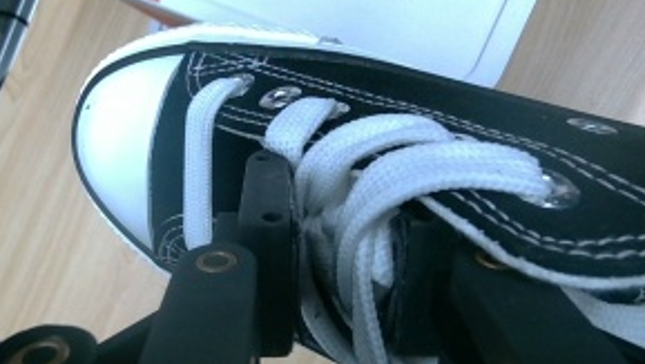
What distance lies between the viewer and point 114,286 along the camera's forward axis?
39.8cm

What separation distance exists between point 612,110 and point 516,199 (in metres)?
0.293

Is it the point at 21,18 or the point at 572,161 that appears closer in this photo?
the point at 572,161

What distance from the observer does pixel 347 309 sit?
0.321 ft

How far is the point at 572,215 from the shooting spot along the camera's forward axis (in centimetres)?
8.4

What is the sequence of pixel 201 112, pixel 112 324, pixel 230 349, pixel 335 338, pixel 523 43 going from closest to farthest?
pixel 230 349, pixel 335 338, pixel 201 112, pixel 523 43, pixel 112 324

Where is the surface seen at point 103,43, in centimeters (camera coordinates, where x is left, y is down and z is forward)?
(18.9, -12.0, 41.1)

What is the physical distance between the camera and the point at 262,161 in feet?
0.359

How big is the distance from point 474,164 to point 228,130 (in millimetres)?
69

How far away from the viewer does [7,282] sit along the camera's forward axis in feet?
1.380

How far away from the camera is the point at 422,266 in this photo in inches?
3.53

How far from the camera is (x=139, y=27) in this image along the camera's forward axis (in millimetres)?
404

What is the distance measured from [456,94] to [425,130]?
0.071 ft

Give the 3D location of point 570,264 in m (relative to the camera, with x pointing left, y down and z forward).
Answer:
(-0.039, 0.013, 0.077)

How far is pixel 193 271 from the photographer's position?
0.248 feet

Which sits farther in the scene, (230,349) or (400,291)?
(400,291)

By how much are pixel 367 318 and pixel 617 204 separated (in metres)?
0.048

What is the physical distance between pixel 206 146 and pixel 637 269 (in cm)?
10.1

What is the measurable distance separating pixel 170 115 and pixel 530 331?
12.1 centimetres

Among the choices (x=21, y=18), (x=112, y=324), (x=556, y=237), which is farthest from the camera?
(x=21, y=18)

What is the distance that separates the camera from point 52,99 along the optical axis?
16.50 inches

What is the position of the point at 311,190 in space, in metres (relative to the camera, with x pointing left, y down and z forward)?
(0.003, 0.002, 0.105)

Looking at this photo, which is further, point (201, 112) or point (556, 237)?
point (201, 112)
